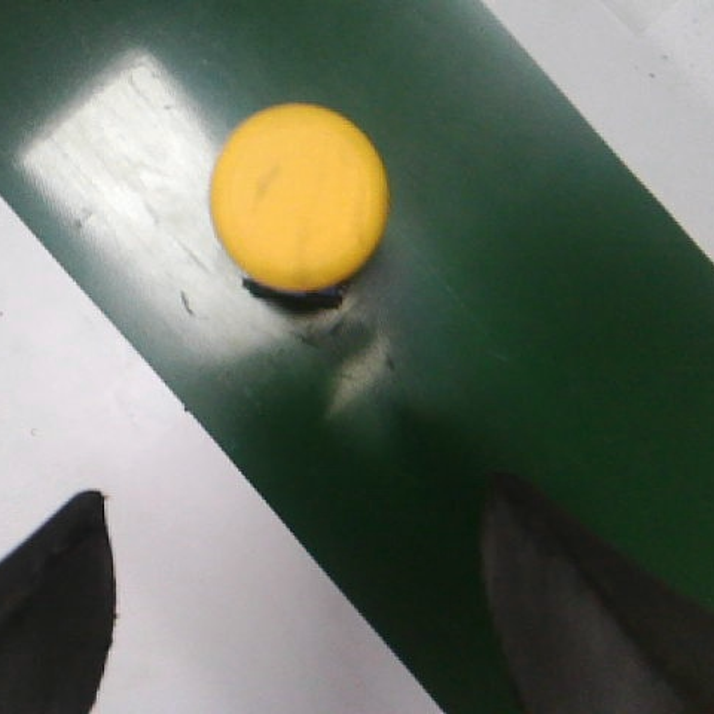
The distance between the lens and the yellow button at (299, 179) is 6 inches.
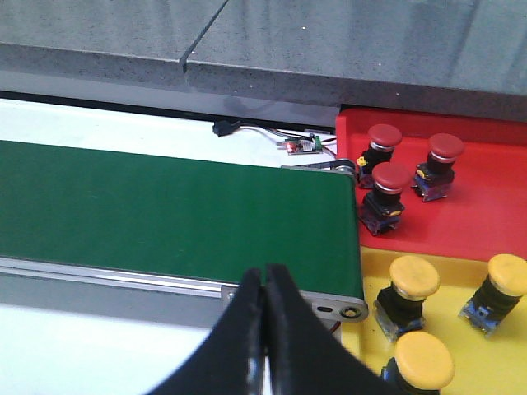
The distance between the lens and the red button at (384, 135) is 18 inches.
